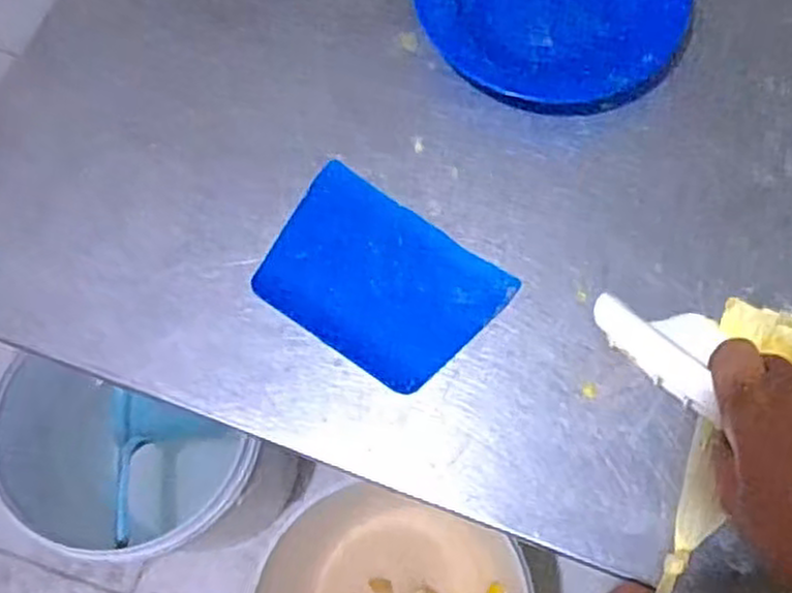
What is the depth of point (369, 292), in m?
0.440
